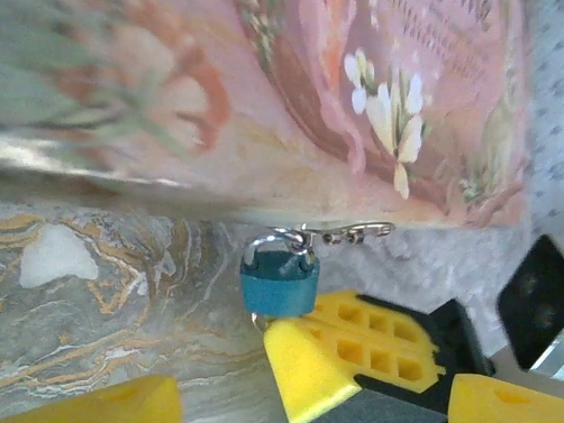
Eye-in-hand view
horizontal and vertical TCP correction for the teal padlock	left 0.010m; up 0.001m
the teal padlock depth (from camera)	0.137m
